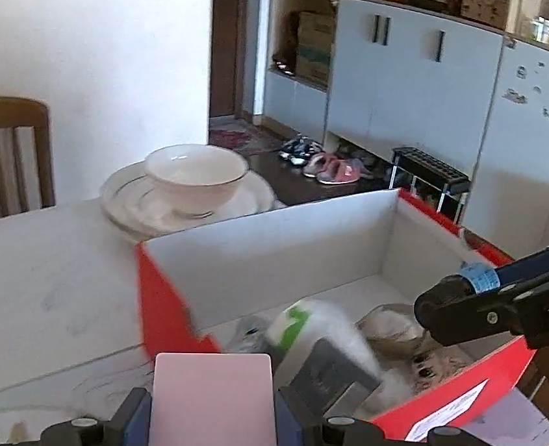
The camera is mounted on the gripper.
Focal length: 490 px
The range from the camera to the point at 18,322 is 0.4 m.
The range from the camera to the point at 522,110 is 1.8 m.
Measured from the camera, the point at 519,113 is 1.8 m away.
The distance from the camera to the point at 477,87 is 1.9 m.
